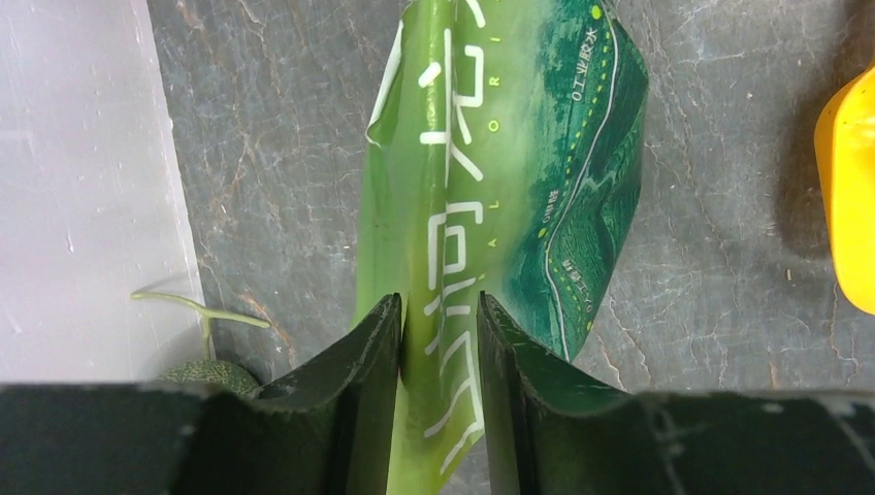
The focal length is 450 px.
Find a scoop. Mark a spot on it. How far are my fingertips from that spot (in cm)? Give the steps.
Where the fingertips would meet: pixel (439, 304), depth: about 14.9 cm
Scoop: pixel (846, 123), depth: about 20.7 cm
Forward = object depth - fingertip depth = 20.7 - 14.9 = 5.8 cm
Right of the fingertips: about 19.0 cm
Down from the fingertips: about -7.7 cm
Total distance = sqrt(forward^2 + right^2 + down^2) = sqrt(5.8^2 + 19.0^2 + (-7.7)^2) = 21.3 cm
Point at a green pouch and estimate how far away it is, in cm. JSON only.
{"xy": [503, 175], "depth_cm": 15.5}
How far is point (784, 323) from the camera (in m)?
0.28
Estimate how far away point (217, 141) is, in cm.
42.0
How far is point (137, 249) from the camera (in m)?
0.44
